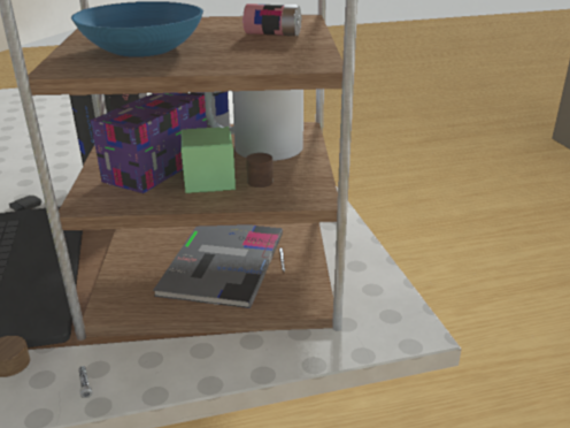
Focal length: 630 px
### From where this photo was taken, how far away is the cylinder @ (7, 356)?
26.5 inches

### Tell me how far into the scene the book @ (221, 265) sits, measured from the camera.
32.5 inches

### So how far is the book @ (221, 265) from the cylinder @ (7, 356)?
11.0 inches

